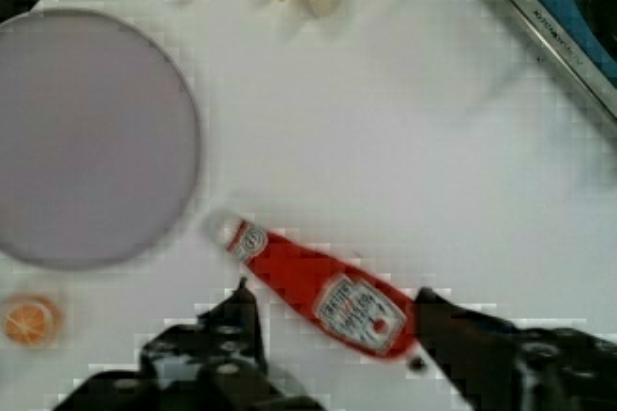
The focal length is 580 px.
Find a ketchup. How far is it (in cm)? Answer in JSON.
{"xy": [351, 304], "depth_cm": 52.6}
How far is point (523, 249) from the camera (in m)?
0.57
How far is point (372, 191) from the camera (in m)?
0.57
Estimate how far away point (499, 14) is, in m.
0.58
